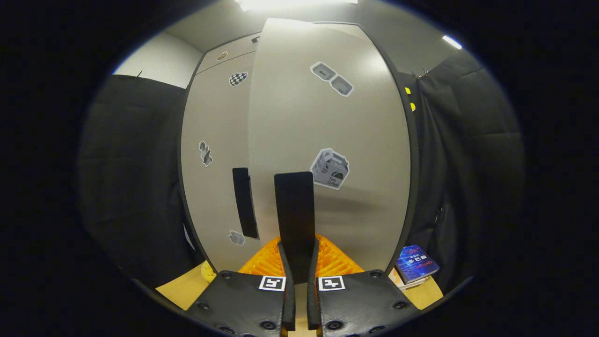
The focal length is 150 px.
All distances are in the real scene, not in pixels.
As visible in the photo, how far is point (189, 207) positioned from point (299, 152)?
0.255 metres

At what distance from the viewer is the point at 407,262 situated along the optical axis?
0.935 feet

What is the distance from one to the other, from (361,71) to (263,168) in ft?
0.663

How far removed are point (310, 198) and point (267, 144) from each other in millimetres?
86

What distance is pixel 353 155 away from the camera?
0.168 meters

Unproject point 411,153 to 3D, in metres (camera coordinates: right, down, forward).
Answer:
(0.149, -0.029, 0.160)

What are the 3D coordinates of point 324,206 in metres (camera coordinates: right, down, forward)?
(0.028, 0.047, 0.175)

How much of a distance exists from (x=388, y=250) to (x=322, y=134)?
22.2 centimetres

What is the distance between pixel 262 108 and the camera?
16.6 cm

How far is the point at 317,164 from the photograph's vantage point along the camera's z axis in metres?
0.169

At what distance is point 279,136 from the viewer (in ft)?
0.545

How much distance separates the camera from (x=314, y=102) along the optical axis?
0.529 feet

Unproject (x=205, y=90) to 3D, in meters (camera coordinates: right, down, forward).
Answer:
(-0.180, -0.175, 0.199)

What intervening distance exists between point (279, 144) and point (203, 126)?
15.3cm

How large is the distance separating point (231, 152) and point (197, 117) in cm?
12.0

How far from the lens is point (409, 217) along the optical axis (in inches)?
6.66

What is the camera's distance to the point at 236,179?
0.188 m

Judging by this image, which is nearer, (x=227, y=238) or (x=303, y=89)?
(x=303, y=89)

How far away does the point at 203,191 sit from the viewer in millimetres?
215

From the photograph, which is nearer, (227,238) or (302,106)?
(302,106)
